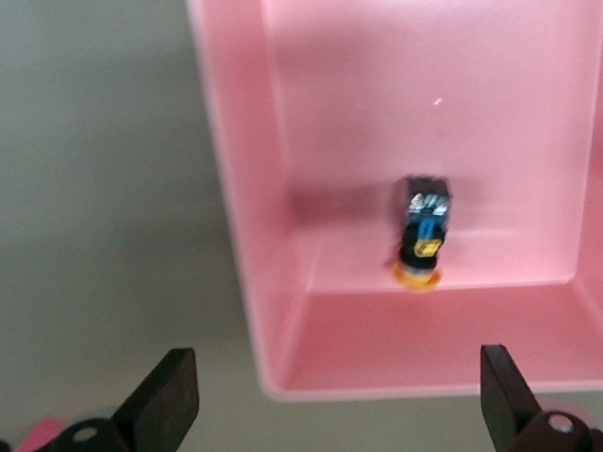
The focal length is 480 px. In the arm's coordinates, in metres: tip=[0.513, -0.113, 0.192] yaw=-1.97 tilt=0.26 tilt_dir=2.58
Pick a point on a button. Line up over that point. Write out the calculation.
Button: at (424, 234)
Spot straight below the gripper: (363, 161)
Error right in the picture: about 0.043 m
Error up in the picture: about -0.043 m
Picture right, in the arm's axes = (cos(yaw), sin(yaw)) = (cos(-1.97), sin(-1.97)) = (-0.389, -0.921)
Picture up, in the arm's axes = (-sin(yaw), cos(yaw)) = (0.921, -0.389)
Move = error right * picture right + error up * picture up = 0.043 * (-0.389, -0.921) + (-0.043) * (0.921, -0.389) = (-0.056, -0.023) m
Target = tip + move = (0.513, -0.113) + (-0.056, -0.023) = (0.457, -0.136) m
Length of the move = sqrt((-0.056)^2 + (-0.023)^2) = 0.061 m
Lined up already (within 0.02 m)? 0.061 >= 0.02, so no
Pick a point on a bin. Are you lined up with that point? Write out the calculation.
Bin: at (220, 128)
Spot straight below the gripper: (363, 161)
Error right in the picture: about -0.067 m
Error up in the picture: about 0.052 m
Picture right, in the arm's axes = (cos(yaw), sin(yaw)) = (cos(-1.97), sin(-1.97)) = (-0.389, -0.921)
Picture up, in the arm's axes = (-sin(yaw), cos(yaw)) = (0.921, -0.389)
Move = error right * picture right + error up * picture up = -0.067 * (-0.389, -0.921) + 0.052 * (0.921, -0.389) = (0.074, 0.041) m
Target = tip + move = (0.513, -0.113) + (0.074, 0.041) = (0.587, -0.072) m
Length of the move = sqrt(0.074^2 + 0.041^2) = 0.085 m
Lined up (within 0.02 m)? 0.085 >= 0.02, so no
